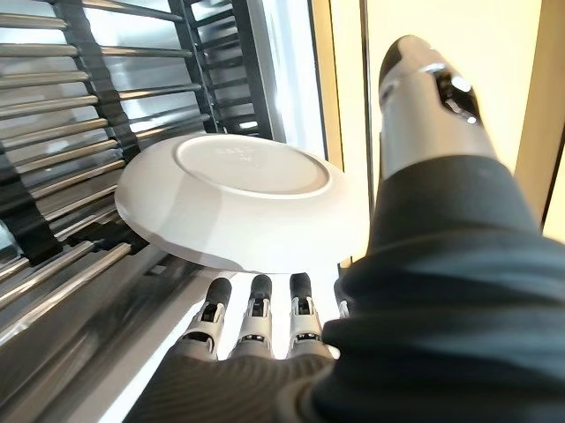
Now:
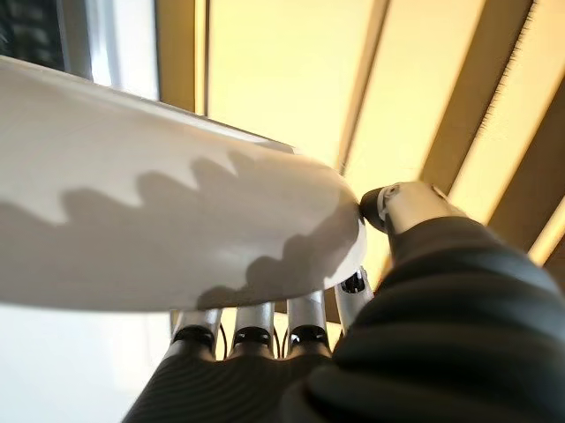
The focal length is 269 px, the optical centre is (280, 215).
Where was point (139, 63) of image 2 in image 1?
[304, 91]
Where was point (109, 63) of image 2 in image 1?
[288, 99]
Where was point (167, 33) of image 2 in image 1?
[319, 55]
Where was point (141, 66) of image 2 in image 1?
[306, 94]
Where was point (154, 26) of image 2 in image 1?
[311, 52]
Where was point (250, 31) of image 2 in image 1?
[402, 19]
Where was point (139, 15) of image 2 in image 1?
[301, 46]
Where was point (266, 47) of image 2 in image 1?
[422, 29]
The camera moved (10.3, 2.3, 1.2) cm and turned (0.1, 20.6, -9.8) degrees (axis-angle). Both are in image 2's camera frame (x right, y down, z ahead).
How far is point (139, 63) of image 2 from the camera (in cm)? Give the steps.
Same point in image 1: (304, 91)
Lens distortion: small
Without the rotation = (304, 91) rotated by (-0.1, -20.6, 9.8) degrees = (228, 87)
Disparity in x = 228 - 139 = 89 px
Pixels from centre = 228 - 280 = -52 px
Depth = (focal length × move right - pixels from centre × move ahead) / disparity = (269 × 10.3 - (-52) × 1.2) / 89 = (2770.7 - (-62.4)) / 89 = 2833.1 / 89 = 31.8 cm
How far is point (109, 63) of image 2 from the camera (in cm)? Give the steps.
Same point in image 1: (288, 99)
Lens distortion: small
Without the rotation = (288, 99) rotated by (-0.1, -20.6, 9.8) degrees = (210, 89)
Disparity in x = 210 - 109 = 101 px
Pixels from centre = 210 - 280 = -70 px
Depth = (focal length × move right - pixels from centre × move ahead) / disparity = (269 × 10.3 - (-70) × 1.2) / 101 = (2770.7 - (-84)) / 101 = 2854.7 / 101 = 28.3 cm
